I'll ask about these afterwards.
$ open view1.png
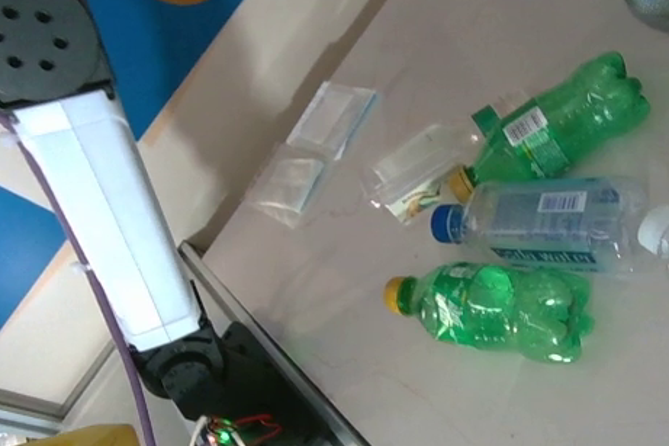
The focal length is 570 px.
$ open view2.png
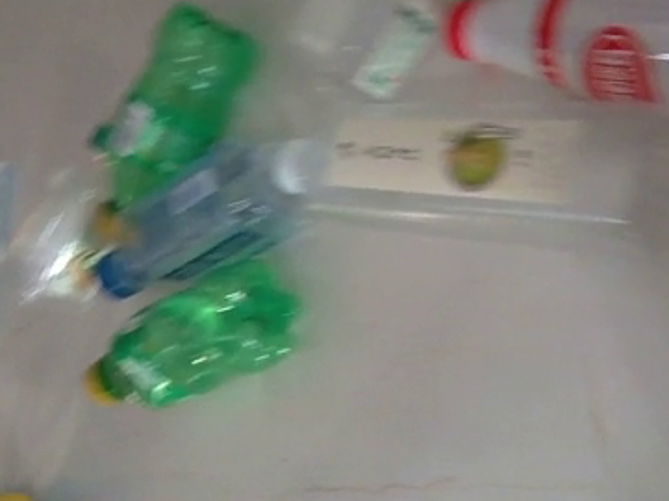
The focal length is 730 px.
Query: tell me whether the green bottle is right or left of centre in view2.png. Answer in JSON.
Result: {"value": "left"}
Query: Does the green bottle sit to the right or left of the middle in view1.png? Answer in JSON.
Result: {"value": "right"}
